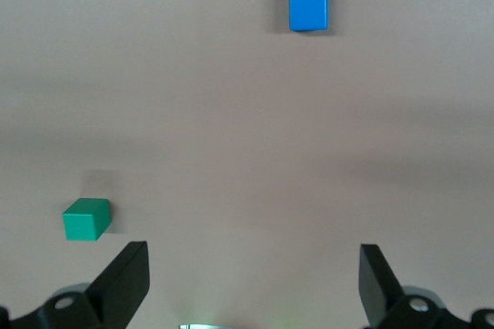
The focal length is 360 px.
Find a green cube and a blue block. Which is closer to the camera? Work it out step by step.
Green cube: at (86, 218), depth: about 55.5 cm
Blue block: at (309, 5), depth: about 45.9 cm
Depths: 45.9 < 55.5
Answer: blue block
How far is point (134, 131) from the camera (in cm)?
56.4
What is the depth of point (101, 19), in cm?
51.6
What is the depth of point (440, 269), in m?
0.633
